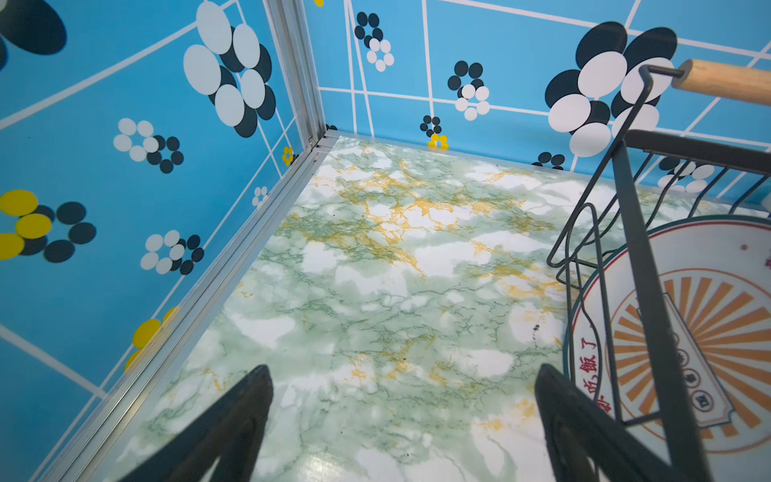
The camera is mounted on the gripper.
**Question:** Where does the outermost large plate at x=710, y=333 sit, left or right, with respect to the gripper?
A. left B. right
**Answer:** B.

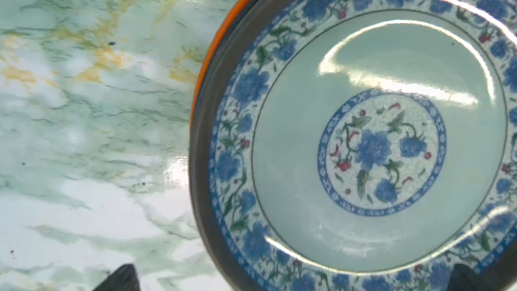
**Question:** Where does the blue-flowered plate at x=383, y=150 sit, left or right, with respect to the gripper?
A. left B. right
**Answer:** B.

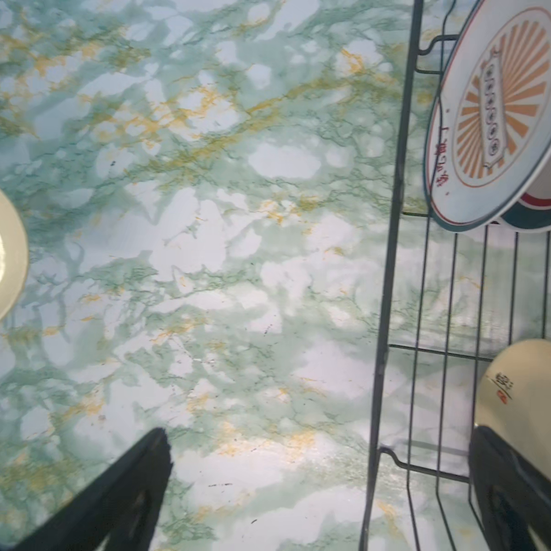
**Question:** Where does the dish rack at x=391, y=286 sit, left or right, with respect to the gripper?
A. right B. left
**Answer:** A.

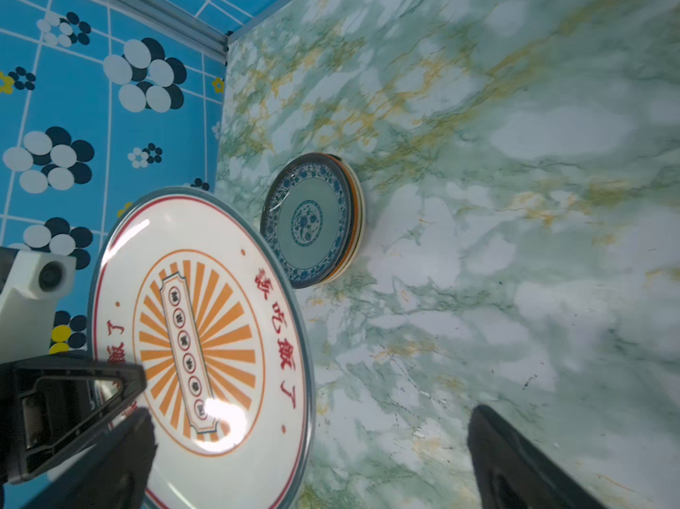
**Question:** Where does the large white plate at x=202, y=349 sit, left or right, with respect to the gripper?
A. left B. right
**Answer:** A.

